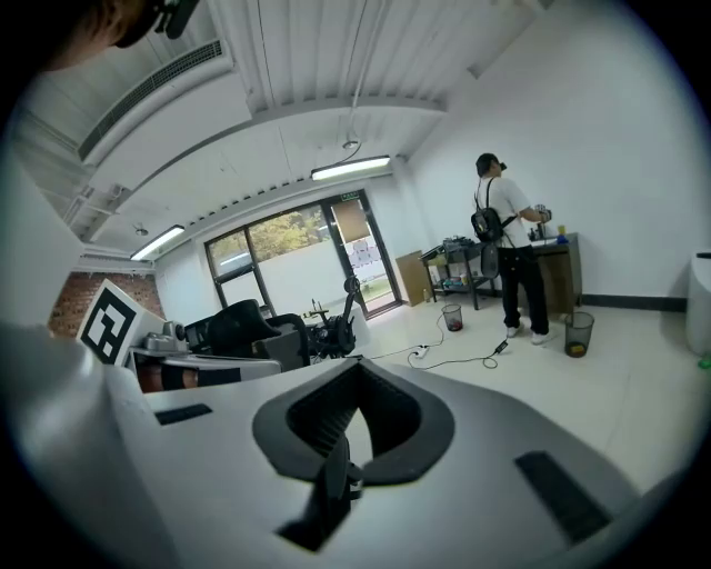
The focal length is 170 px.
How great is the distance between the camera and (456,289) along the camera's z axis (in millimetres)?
2323

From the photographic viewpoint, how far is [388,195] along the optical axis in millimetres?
3214

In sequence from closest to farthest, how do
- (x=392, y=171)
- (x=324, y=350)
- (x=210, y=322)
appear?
(x=210, y=322) < (x=324, y=350) < (x=392, y=171)

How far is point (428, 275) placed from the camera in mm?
2840

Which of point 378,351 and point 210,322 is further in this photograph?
point 378,351

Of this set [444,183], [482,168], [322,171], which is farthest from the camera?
[444,183]

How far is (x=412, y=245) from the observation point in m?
3.258

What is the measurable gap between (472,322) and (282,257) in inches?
132.87

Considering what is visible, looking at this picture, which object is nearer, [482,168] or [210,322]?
[210,322]

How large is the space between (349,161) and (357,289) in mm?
1786

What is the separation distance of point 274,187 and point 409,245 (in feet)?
9.224

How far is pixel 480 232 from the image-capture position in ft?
3.858

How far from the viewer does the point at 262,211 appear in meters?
2.841

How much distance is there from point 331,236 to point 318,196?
34.01 inches

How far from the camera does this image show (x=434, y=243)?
300.0cm

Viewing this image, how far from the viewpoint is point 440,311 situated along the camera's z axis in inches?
96.65

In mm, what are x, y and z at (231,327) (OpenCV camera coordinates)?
(-504, 189, 565)

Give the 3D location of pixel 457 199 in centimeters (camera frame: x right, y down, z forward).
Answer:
(149.6, -121.5, 218.5)

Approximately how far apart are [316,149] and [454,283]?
2.926 meters

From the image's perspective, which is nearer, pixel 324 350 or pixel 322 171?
pixel 324 350

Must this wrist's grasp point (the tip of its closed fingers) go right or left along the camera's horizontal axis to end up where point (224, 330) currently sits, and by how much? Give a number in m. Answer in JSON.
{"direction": "left", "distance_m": 0.540}

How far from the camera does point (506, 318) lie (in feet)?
4.162

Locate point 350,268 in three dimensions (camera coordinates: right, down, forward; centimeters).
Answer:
(-15.3, -23.4, 339.8)

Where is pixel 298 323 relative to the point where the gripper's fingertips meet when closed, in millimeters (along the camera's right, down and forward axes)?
(-224, 118, 512)

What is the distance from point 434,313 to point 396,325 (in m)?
0.643

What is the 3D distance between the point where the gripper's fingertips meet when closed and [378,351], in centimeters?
215.3

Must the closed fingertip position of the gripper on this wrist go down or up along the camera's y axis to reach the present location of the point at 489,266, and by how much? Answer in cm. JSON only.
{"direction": "up", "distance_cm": 16.4}
